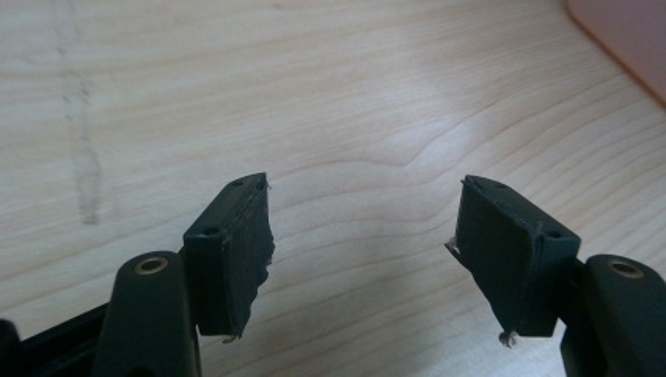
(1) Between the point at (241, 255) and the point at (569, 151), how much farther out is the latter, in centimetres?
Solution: ~7.4 cm
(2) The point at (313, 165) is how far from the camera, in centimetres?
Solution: ~14.0 cm
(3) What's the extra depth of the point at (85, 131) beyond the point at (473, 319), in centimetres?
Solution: ~2.5 cm
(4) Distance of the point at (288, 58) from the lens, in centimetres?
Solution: ~16.5 cm
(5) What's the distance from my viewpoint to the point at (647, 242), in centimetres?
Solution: ~13.2 cm
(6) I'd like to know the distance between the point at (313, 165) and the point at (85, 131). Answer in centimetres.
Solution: ~9.6 cm
